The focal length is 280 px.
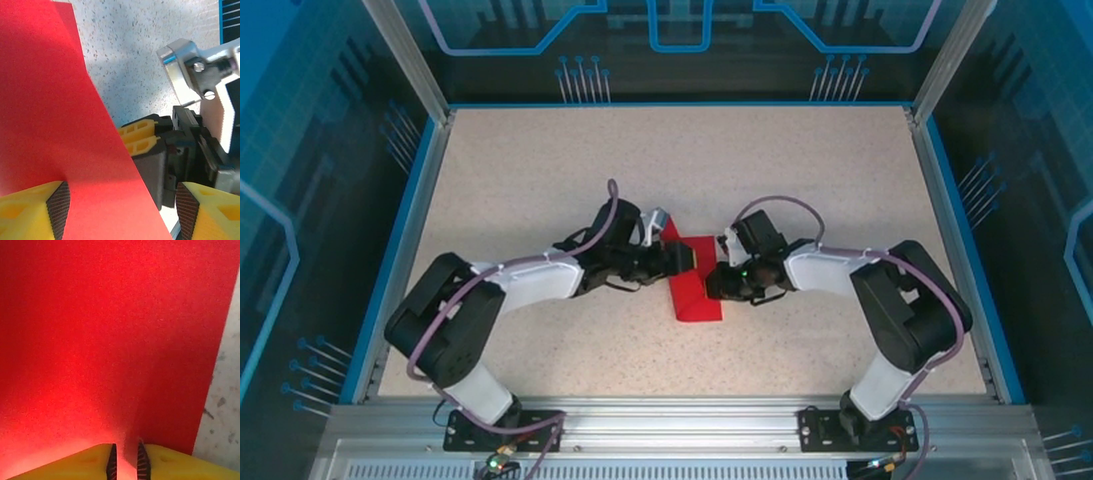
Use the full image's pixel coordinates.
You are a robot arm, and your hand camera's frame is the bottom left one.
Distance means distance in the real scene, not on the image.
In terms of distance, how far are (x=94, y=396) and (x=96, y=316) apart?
26 mm

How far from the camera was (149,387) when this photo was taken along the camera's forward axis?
83mm

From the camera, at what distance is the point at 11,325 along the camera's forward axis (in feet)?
0.317

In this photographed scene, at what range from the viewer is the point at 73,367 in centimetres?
9.2

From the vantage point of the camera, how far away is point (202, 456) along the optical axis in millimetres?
82

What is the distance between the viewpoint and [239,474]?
68 millimetres

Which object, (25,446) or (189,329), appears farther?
(25,446)

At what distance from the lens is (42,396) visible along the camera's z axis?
0.099 m

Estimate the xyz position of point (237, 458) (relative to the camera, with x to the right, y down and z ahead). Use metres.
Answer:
(0.033, 0.028, 0.077)

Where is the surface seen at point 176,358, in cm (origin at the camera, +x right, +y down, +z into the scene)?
(1.6, -0.1, 7.8)

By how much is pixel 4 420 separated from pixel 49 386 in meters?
0.026

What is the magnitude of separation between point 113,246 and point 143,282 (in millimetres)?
13

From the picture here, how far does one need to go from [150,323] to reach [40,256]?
0.041m

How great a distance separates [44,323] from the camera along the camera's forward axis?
0.092 meters

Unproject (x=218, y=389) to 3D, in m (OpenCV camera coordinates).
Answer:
(0.027, 0.008, 0.076)

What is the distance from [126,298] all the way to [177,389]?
0.030m

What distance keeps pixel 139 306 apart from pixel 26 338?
0.042 meters

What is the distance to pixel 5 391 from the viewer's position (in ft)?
0.341

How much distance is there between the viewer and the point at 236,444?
76 millimetres

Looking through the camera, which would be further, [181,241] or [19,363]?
[19,363]
